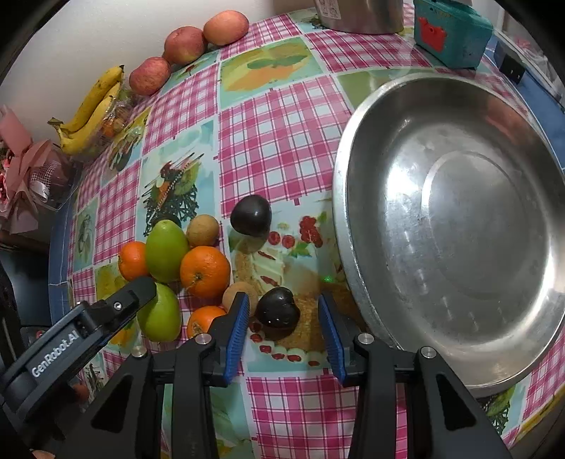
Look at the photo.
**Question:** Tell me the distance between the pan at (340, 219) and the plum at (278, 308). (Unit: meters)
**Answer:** About 0.064 meters apart.

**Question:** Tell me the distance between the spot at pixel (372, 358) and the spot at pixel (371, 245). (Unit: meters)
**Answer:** About 0.070 meters apart.

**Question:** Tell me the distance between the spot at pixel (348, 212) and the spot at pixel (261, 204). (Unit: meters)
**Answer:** About 0.058 meters apart.

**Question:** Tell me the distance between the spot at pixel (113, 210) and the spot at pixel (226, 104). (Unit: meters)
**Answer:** About 0.210 meters apart.

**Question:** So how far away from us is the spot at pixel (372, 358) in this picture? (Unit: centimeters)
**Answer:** The spot at pixel (372, 358) sits about 6.3 centimeters away.

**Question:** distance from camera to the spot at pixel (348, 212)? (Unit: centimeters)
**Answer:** The depth is 10.8 centimeters.

